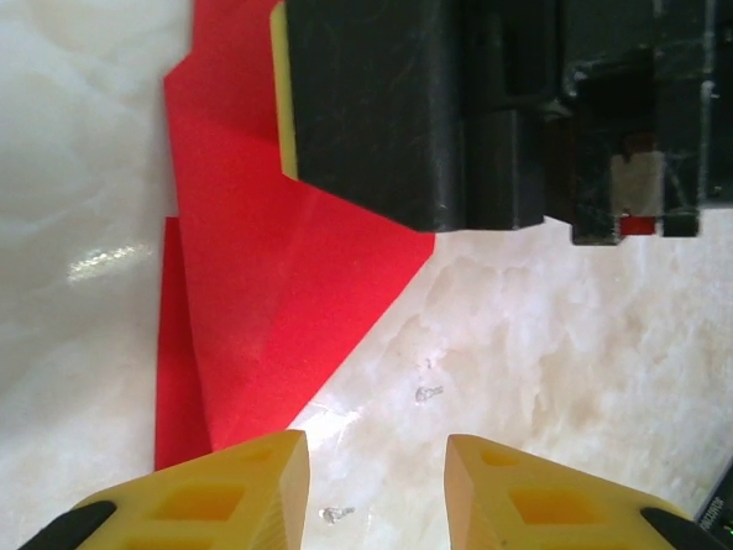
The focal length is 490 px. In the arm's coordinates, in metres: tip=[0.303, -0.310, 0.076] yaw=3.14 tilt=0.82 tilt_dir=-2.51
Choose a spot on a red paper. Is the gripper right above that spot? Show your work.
Red paper: at (293, 270)
Going straight down, the gripper lands at: (242, 394)
Gap right in the picture ≈ 0.015 m
Gap up in the picture ≈ 0.035 m
Picture right, in the arm's axes = (cos(yaw), sin(yaw)) = (cos(3.14), sin(3.14)) = (-1.000, 0.002)
Picture up, in the arm's axes = (-sin(yaw), cos(yaw)) = (-0.002, -1.000)
Move = gap right · picture right + gap up · picture up = 0.015 · (-1.000, 0.002) + 0.035 · (-0.002, -1.000) = (-0.015, -0.035) m
New position = tip + move = (0.303, -0.310) + (-0.015, -0.035) = (0.288, -0.345) m
Distance to move = √((-0.015)² + (-0.035)²) = 0.038 m
Lined up (within 0.02 m)? 0.038 ≥ 0.02, so no
